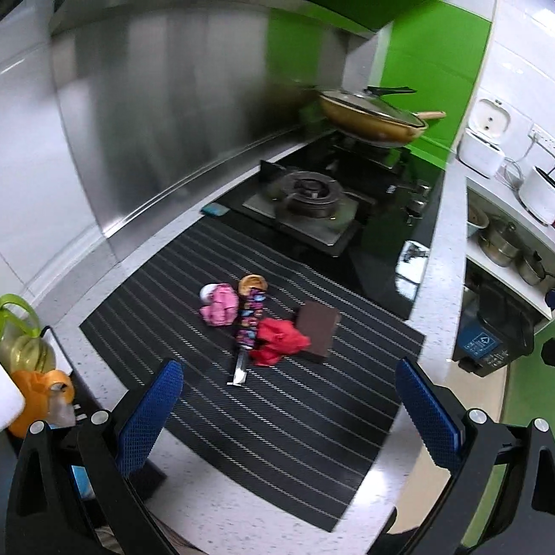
<question>If you walked around to the far side and faced the camera, would the brown sponge block seen at (317,329) be on your right or left relative to the crumpled pink wrapper seen at (221,304)?</question>
<answer>left</answer>
<question>If you covered the left half of this photo with your hand, would most of the lidded pan seen at (376,115) still be visible?</question>
<answer>yes</answer>
